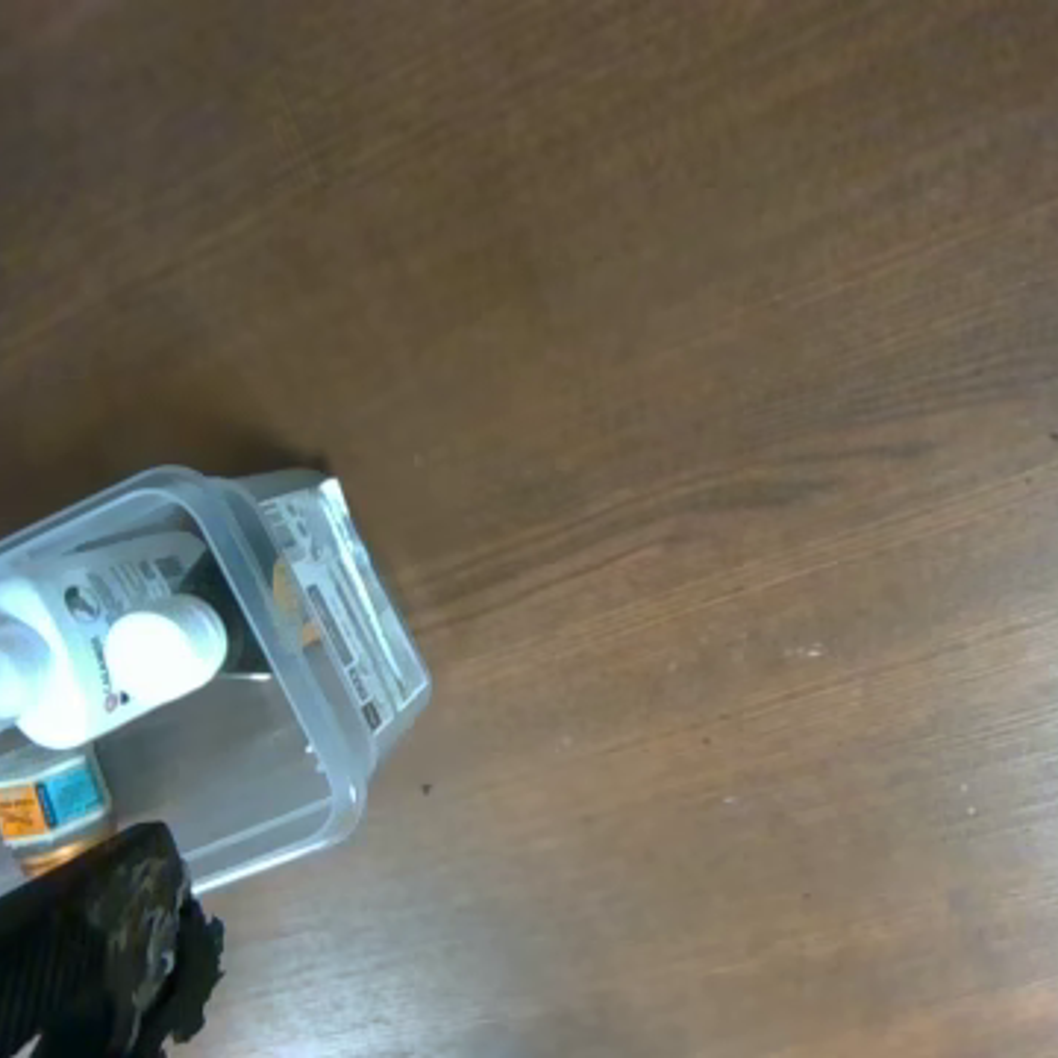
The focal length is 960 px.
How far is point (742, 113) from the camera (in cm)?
33.8
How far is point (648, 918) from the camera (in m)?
0.408
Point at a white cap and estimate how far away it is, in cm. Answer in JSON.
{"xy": [168, 642], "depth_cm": 28.5}
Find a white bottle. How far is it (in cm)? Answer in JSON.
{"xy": [24, 671], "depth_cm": 30.0}
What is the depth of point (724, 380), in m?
0.357
